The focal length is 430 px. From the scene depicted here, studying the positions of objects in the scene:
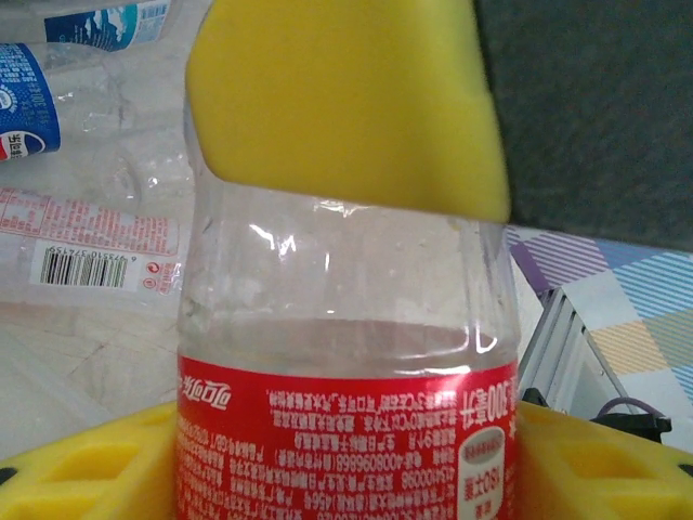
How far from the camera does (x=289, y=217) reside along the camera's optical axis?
0.062m

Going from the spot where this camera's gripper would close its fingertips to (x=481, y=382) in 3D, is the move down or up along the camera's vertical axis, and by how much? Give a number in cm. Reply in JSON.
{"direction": "up", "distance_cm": 1.8}

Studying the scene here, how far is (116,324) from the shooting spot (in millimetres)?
251

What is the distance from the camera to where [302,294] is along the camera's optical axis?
60mm

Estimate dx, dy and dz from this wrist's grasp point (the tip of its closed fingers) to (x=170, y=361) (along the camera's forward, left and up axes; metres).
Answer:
(0.171, 0.106, -0.027)

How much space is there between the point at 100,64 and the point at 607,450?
0.289 metres

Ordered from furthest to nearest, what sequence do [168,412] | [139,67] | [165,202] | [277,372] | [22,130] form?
[139,67] → [165,202] → [22,130] → [168,412] → [277,372]

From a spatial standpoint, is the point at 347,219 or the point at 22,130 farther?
the point at 22,130

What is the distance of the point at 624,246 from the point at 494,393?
0.629 metres

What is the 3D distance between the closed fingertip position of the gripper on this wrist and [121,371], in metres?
0.201

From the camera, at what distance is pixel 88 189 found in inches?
10.35

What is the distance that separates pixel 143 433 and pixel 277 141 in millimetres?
58

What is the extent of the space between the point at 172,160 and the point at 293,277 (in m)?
0.284

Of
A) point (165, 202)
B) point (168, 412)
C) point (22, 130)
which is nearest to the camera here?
point (168, 412)

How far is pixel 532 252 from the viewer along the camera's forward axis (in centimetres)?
65.1

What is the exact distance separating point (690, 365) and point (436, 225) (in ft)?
2.400

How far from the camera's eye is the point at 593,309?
63.5 centimetres

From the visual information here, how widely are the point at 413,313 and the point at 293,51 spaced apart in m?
0.037

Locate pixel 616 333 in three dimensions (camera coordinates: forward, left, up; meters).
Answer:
(0.632, -0.415, -0.107)

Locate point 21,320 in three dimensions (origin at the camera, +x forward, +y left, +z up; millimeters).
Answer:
(223, 169, -31)

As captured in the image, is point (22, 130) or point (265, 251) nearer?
point (265, 251)

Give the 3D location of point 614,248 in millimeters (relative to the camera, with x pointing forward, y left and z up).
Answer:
(581, -378, 18)

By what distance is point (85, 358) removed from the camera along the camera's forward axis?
235mm

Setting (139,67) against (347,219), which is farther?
(139,67)

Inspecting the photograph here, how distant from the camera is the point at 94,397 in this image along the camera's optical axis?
0.232 meters

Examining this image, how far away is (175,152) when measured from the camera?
312mm

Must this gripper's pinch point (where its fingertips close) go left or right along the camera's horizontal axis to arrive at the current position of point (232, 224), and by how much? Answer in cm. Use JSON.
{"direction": "left", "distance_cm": 1.7}
